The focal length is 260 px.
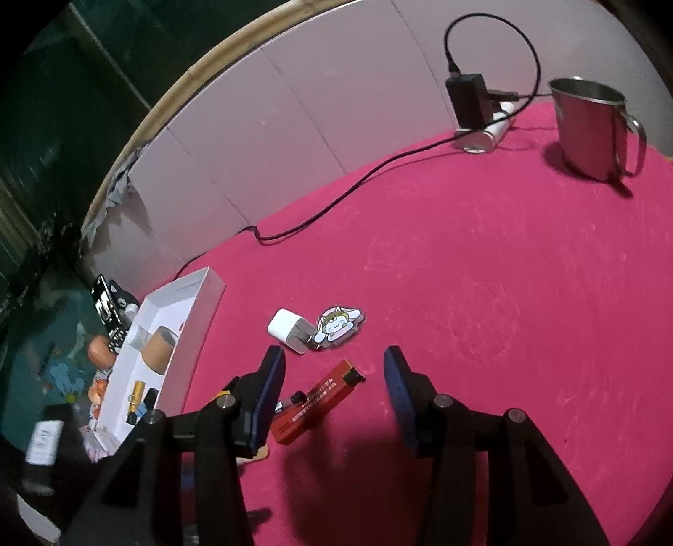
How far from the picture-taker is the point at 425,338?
0.535ft

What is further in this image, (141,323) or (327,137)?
(141,323)

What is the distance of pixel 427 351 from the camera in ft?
0.514

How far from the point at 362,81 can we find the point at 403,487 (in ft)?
1.404

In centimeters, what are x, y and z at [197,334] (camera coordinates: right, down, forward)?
(-17.1, 6.3, 28.7)

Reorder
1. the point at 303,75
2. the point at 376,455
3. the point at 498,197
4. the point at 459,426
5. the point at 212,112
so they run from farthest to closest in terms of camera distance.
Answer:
the point at 212,112
the point at 303,75
the point at 498,197
the point at 376,455
the point at 459,426

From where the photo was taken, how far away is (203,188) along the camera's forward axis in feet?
1.267

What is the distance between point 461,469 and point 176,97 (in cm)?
51.9

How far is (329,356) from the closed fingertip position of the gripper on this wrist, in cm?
6.9

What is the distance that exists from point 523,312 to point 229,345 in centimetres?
27.9

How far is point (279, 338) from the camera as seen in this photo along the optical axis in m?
0.199

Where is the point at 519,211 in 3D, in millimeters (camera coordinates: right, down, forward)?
(162, -62, 176)

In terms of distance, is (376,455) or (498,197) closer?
(376,455)

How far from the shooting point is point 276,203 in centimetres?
41.8

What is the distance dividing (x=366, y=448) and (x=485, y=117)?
1.124ft

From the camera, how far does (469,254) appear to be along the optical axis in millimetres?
183

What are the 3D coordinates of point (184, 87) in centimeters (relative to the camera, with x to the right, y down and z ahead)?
(-24.2, -31.7, 27.4)

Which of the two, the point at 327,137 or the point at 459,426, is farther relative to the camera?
the point at 327,137

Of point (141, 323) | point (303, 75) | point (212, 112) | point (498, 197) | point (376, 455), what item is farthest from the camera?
point (141, 323)

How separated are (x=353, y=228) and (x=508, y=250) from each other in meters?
0.166

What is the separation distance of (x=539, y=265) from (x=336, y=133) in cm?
31.7

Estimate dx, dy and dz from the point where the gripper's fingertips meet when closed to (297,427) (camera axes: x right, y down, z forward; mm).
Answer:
(-26, 61, 26)

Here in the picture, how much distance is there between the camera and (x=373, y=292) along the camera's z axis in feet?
0.696

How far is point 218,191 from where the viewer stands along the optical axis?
0.394 meters

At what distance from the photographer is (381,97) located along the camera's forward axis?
0.292m

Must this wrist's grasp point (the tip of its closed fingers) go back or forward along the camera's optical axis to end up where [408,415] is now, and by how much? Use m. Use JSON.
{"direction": "back", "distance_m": 0.050}

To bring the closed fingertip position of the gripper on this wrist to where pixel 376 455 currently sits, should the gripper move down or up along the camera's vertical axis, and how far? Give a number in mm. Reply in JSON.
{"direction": "down", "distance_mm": 67}
